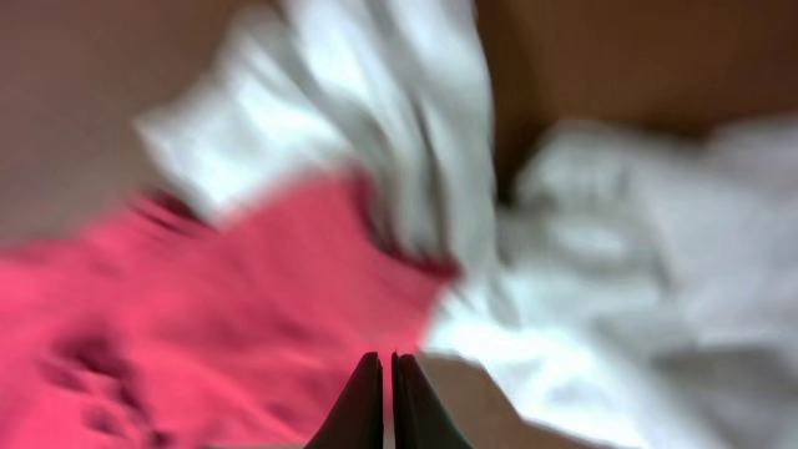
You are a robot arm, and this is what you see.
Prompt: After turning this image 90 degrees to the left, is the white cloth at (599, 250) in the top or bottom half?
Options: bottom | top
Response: top

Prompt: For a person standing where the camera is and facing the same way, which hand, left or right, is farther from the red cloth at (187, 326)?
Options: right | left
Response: right

